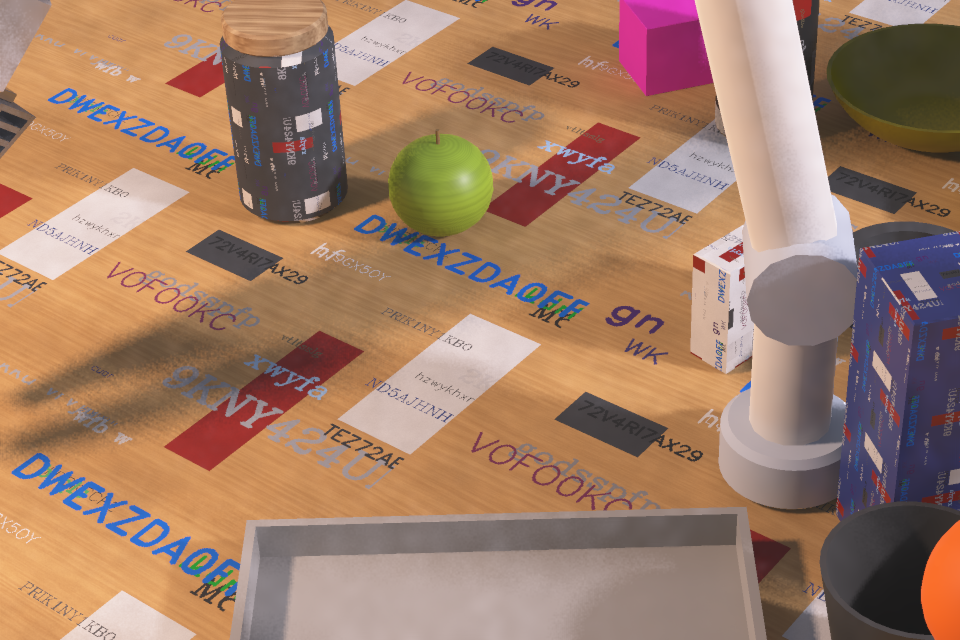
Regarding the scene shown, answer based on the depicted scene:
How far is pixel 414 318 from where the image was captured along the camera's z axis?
1.222 metres

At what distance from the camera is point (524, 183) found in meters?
1.339

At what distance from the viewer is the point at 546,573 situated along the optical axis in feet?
3.395

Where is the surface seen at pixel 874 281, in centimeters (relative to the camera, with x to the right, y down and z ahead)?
(18.8, -1.8, 95.1)

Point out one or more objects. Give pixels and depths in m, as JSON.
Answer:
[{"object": "cube", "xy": [662, 45], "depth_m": 1.403}]

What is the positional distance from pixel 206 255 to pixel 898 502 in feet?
1.697

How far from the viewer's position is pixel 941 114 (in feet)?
4.532

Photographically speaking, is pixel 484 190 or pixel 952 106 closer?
pixel 484 190

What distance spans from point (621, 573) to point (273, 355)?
0.280 meters

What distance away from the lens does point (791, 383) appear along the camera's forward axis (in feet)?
3.395

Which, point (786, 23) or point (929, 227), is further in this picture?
point (929, 227)

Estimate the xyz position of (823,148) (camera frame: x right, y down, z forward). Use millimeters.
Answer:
(234, -117, 1360)

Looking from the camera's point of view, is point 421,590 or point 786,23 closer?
point 786,23

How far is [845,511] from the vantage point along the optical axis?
3.444 ft

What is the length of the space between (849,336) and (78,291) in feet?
1.575

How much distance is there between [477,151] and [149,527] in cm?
34.3

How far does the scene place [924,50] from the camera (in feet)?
4.640

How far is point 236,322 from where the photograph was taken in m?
1.226
